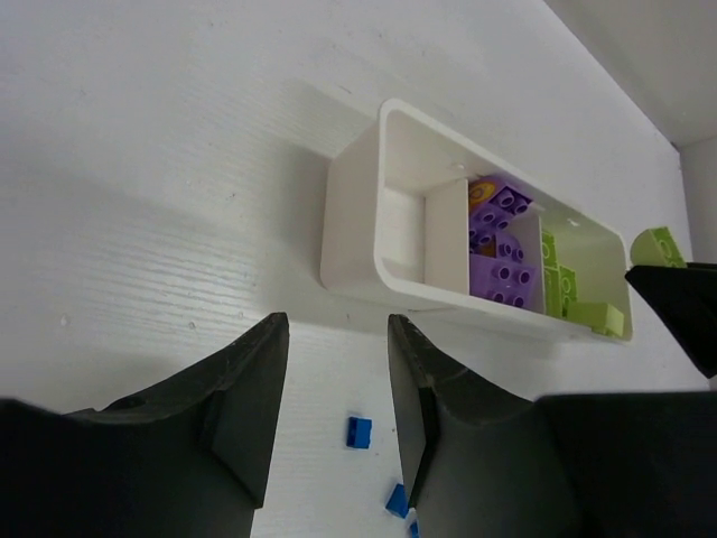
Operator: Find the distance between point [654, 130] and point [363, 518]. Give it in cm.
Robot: 74.5 cm
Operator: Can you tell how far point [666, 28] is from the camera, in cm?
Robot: 56.8 cm
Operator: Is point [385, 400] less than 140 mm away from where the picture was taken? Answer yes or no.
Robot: No
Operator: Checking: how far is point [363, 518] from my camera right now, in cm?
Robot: 23.7 cm
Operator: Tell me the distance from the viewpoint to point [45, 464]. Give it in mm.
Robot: 37 mm
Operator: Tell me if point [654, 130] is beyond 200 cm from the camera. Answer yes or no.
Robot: No
